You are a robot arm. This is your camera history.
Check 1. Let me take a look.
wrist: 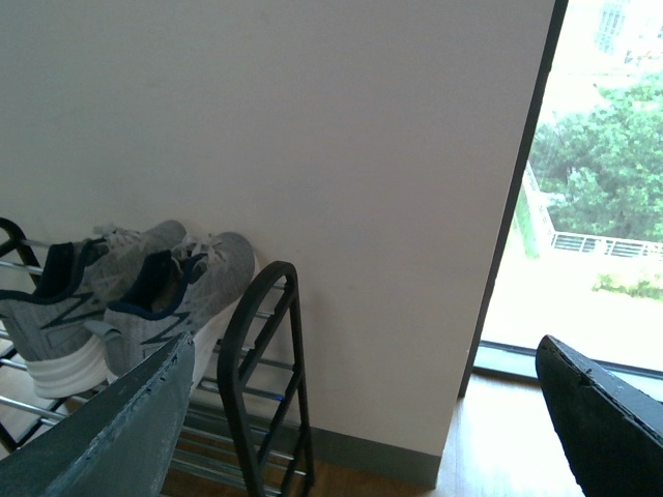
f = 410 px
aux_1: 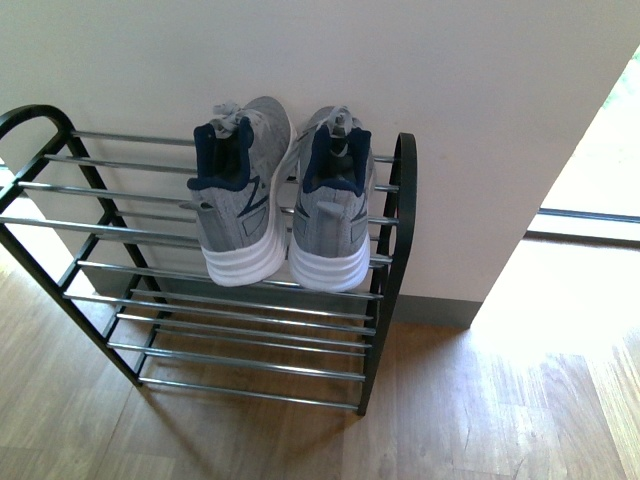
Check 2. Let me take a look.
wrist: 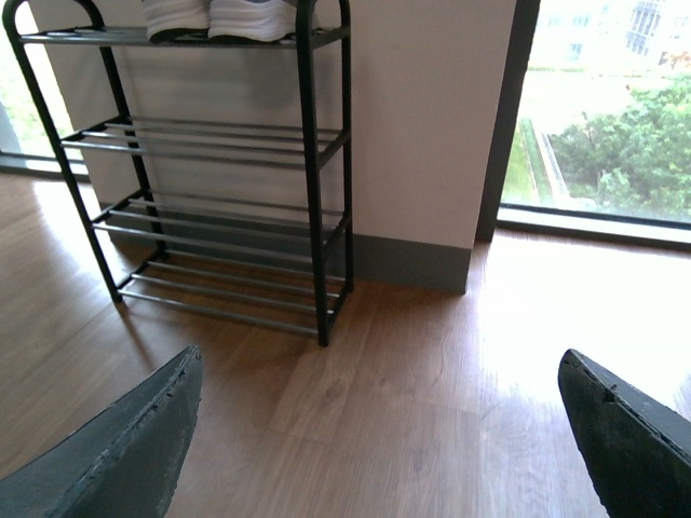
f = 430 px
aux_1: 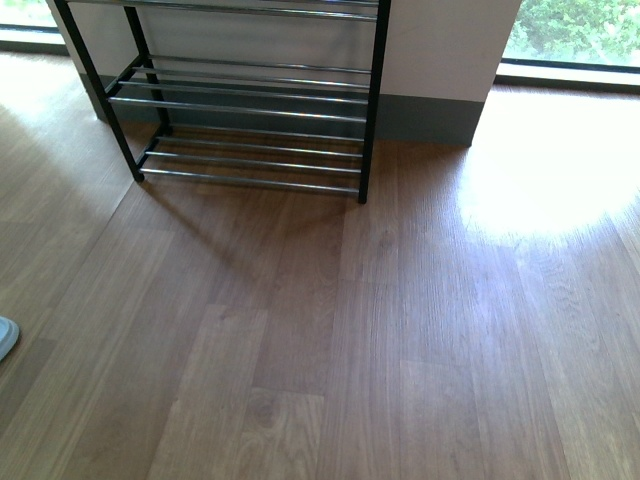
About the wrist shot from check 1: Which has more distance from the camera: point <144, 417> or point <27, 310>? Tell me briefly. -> Point <27, 310>.
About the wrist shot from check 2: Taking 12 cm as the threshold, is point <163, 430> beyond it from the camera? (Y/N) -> N
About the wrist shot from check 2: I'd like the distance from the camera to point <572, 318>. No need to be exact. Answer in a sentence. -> It's roughly 89 cm from the lens.
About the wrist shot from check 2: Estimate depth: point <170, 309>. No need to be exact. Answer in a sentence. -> It's 92 cm away.
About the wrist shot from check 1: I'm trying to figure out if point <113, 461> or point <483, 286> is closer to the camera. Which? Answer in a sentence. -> It looks like point <113, 461> is nearer.
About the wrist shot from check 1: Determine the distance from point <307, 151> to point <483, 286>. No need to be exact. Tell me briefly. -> About 26 cm apart.
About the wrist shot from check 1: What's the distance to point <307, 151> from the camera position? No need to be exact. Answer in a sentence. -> It's 47 cm away.
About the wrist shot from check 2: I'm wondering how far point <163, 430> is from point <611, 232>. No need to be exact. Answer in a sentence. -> They're about 135 cm apart.
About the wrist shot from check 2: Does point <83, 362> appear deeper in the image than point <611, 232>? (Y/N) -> N
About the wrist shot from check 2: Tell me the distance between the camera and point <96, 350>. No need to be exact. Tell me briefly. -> Approximately 82 cm.
